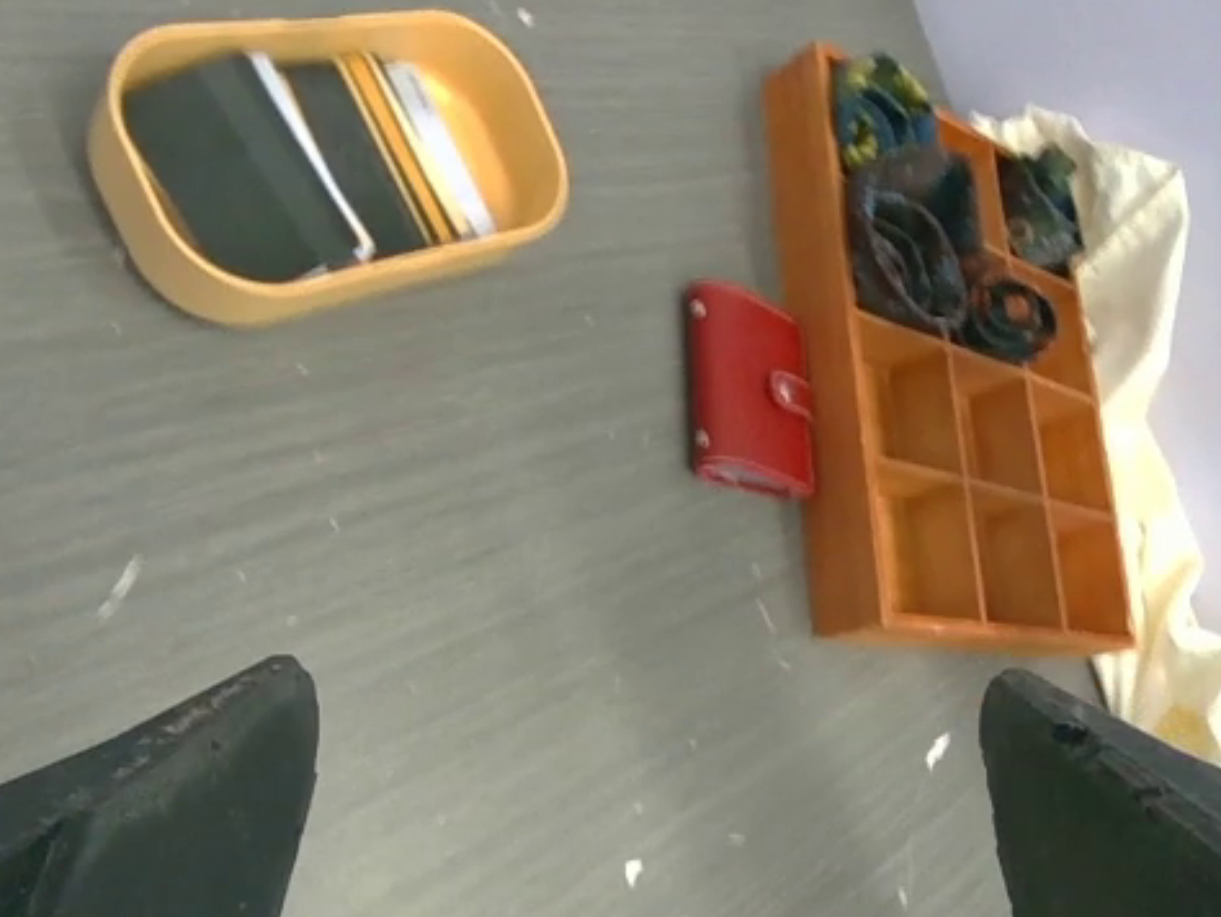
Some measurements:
Compute the real length of the red card holder @ 740,333. Use m. Reply in plain English.
I make the red card holder @ 740,333 about 0.108 m.

What's the distance to the red card holder @ 740,333 from the camera position? Use m. Reply in plain English.
Somewhere near 0.585 m.

